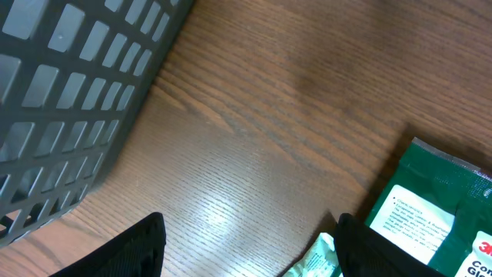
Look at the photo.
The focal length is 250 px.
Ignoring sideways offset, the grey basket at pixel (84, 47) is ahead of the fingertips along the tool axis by 9.4 centimetres.
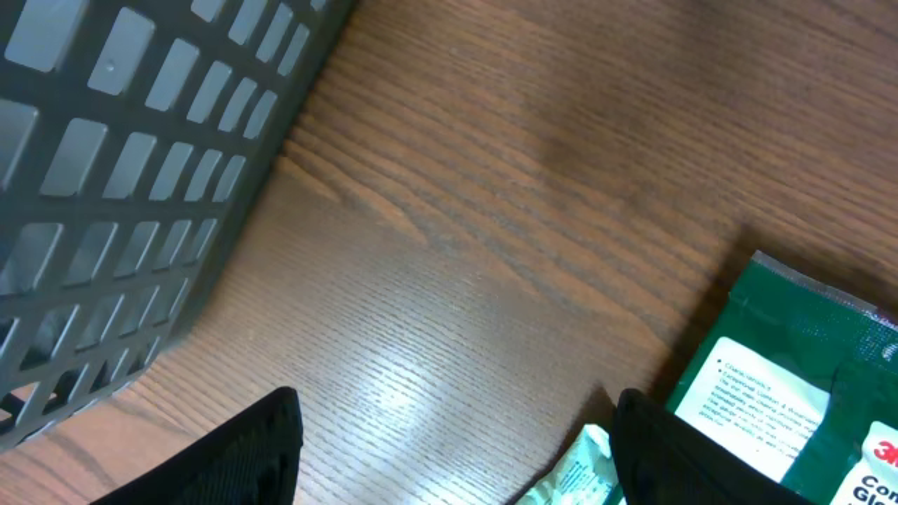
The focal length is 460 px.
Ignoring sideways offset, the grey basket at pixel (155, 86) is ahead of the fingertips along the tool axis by 9.4 centimetres.
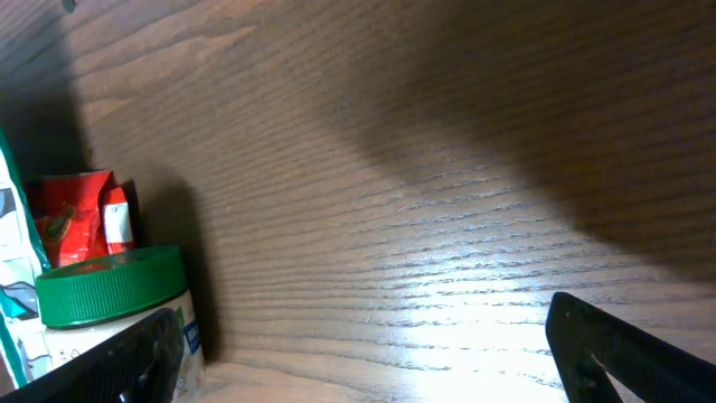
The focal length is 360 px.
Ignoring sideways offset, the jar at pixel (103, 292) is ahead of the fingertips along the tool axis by 6.2 centimetres.
